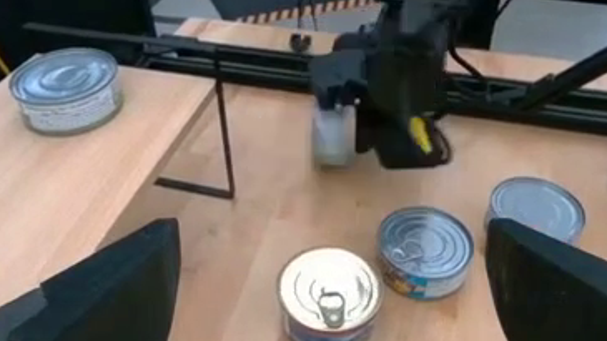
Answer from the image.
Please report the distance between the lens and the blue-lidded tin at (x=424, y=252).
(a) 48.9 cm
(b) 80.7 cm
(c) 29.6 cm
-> a
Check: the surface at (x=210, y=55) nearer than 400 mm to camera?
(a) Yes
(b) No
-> b
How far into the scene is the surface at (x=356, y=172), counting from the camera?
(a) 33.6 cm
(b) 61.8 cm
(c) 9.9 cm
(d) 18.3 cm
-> b
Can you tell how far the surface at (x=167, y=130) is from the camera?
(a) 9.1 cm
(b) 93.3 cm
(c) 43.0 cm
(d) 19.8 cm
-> c
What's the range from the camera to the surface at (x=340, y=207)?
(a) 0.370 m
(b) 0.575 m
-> b
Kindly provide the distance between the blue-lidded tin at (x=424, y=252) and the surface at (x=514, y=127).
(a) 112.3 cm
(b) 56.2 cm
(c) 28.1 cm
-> c
